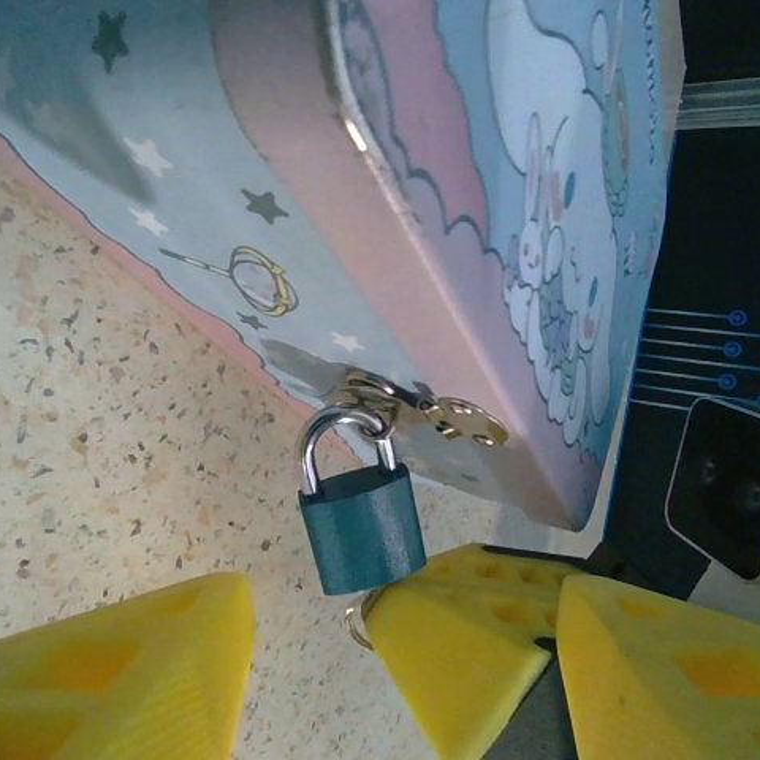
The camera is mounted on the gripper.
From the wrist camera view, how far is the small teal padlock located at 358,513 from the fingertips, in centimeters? 4.0 centimetres
